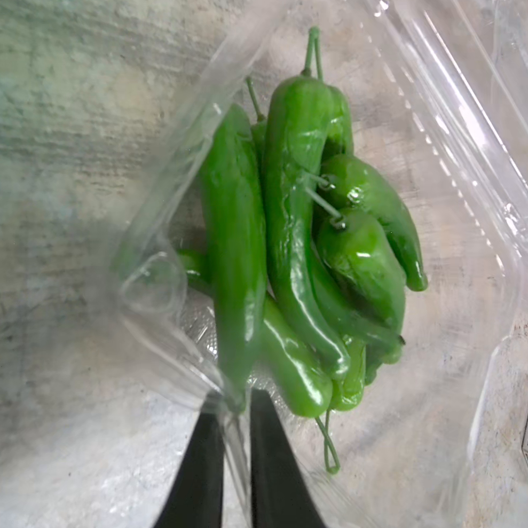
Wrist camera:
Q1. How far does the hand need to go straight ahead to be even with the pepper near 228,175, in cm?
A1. Approximately 4.3 cm.

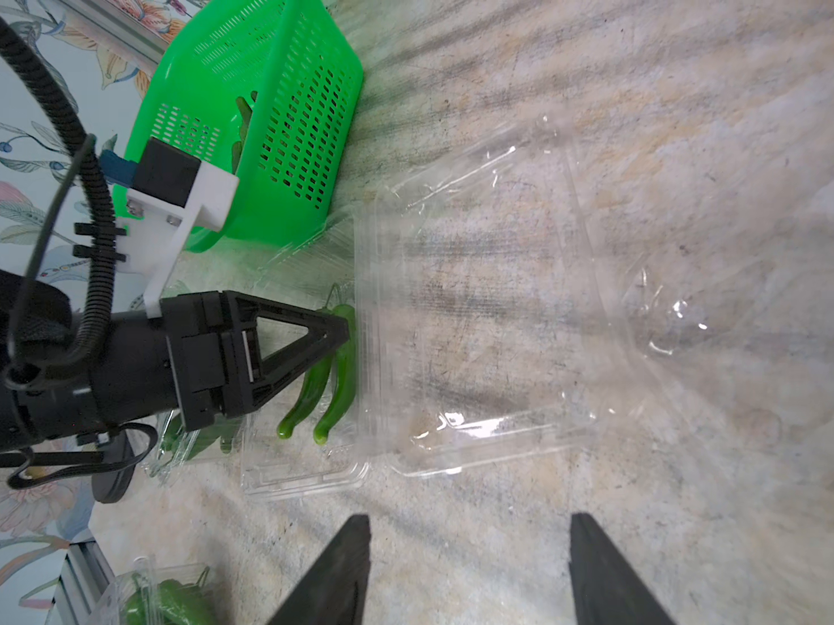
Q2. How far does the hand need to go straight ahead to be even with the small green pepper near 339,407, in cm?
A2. Approximately 17.1 cm.

